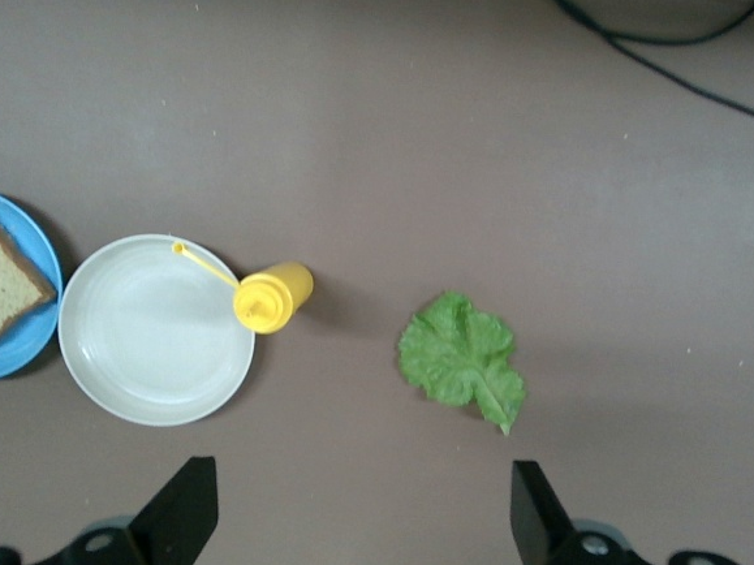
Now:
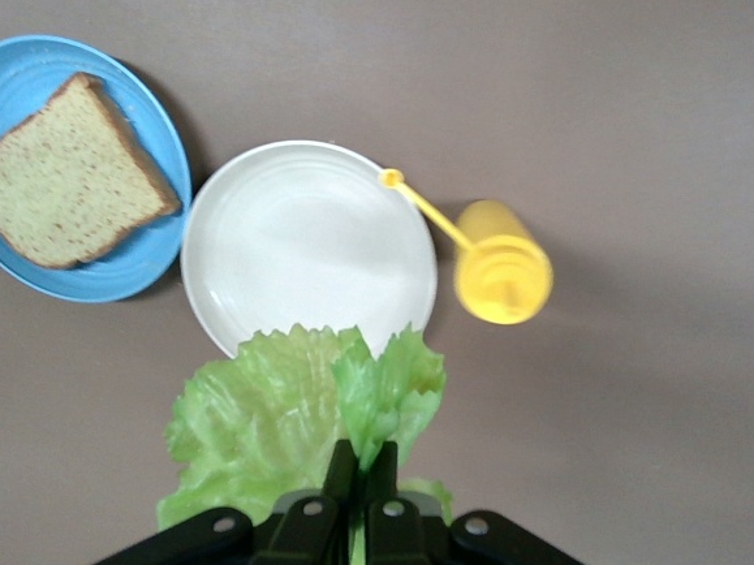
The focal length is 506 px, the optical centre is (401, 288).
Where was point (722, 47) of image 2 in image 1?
[420, 145]
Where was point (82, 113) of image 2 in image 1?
out of view
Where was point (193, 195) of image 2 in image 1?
[64, 285]
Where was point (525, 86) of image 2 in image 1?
[299, 182]
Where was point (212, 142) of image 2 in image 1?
[79, 245]
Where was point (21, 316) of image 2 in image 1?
out of view
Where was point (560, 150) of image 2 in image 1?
[331, 221]
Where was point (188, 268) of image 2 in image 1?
[64, 343]
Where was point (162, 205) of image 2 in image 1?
[40, 295]
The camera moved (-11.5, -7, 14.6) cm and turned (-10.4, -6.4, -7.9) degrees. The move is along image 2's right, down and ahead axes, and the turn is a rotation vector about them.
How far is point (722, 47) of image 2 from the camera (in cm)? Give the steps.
Same point in image 1: (420, 145)
Lens distortion: small
With the camera's turn undone = (420, 145) rotated by (10.4, 6.4, 7.9) degrees = (508, 45)
Disparity in x = 508 - 722 = -214 px
Pixels from centre = 508 - 401 = 107 px
Depth = (focal length × move right - pixels from centre × move ahead) / disparity = (506 × (-11.5) - 107 × 14.6) / (-214) = (-5819 - 1562.2) / (-214) = -7381.2 / (-214) = 34.5 cm
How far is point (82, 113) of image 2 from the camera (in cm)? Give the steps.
Same point in image 1: out of view, so can't triangulate
Estimated depth ≈ 37.0 cm
